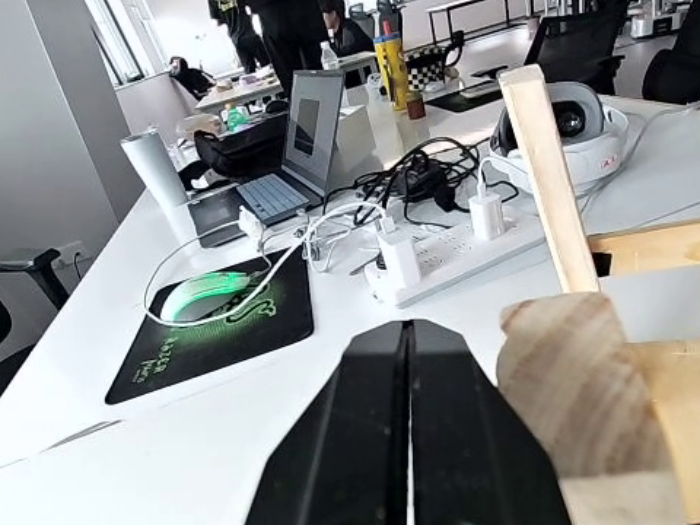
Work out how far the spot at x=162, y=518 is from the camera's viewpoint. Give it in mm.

305

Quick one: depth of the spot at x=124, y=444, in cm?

38.0

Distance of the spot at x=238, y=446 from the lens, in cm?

34.1

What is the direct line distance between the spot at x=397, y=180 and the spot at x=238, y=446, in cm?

44.3

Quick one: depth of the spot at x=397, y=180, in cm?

66.1

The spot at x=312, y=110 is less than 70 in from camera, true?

Yes.

